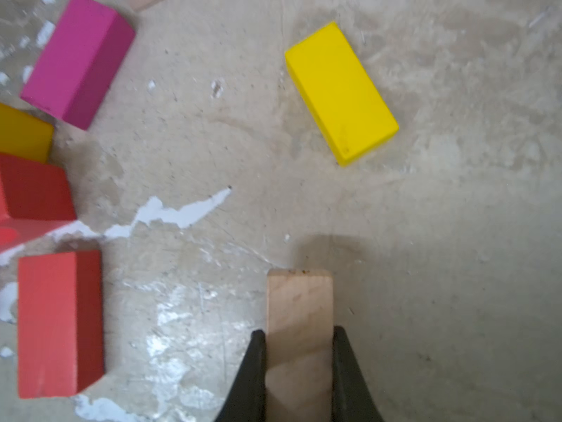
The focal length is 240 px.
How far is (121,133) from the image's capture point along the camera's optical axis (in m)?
0.14

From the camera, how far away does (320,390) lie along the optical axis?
83 mm

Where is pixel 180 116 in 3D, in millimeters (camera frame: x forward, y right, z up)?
(132, -54, 48)

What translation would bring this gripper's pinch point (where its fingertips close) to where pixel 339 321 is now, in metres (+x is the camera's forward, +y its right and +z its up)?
(0.017, 0.024, 0.001)

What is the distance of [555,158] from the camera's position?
4.16 inches

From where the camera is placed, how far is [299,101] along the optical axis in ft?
0.41

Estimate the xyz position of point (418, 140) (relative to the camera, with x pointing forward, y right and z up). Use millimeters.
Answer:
(115, 68, 33)

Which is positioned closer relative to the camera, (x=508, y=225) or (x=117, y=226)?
(x=508, y=225)

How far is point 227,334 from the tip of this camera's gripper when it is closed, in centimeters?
3.8

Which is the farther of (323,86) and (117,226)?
(117,226)

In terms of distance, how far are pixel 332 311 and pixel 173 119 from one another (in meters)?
0.12

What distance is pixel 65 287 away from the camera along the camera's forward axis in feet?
0.38

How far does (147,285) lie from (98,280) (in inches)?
0.99

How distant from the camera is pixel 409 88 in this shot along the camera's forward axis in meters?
0.12

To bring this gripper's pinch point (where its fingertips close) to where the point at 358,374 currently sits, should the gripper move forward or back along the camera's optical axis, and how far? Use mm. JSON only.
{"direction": "back", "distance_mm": 24}

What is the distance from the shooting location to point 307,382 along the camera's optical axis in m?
0.08

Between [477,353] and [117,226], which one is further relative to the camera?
[117,226]

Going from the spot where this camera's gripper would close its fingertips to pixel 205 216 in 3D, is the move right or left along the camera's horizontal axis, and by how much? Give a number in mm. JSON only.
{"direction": "left", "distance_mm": 42}

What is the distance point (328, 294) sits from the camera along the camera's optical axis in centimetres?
8.7

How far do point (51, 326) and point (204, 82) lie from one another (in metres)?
0.13

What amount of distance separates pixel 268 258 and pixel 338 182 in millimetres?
49

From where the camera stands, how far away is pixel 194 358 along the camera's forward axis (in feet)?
0.39

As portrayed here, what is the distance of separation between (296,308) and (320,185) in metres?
0.06

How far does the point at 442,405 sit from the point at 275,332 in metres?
0.09

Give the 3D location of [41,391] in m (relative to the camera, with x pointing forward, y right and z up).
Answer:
(0.114, -0.109, -0.077)
